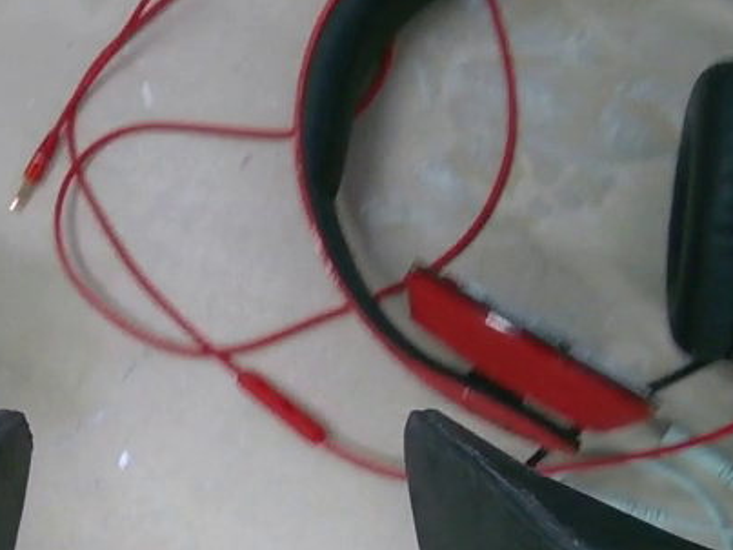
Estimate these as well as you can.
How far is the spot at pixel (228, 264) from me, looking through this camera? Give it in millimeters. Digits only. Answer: 326
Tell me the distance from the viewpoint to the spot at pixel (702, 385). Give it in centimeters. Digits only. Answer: 30.6
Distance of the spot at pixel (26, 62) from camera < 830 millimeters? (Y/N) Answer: Y
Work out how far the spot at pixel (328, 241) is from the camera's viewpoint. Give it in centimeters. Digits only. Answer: 27.8
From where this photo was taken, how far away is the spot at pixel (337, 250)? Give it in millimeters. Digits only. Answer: 278
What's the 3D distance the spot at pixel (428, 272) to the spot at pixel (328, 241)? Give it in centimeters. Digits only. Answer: 4.4
